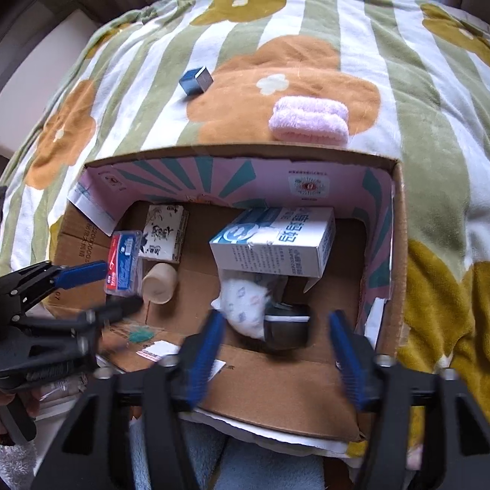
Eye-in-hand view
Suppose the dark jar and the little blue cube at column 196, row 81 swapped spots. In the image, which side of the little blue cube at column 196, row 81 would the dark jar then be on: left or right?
left
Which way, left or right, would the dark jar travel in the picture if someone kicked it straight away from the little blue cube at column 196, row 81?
right
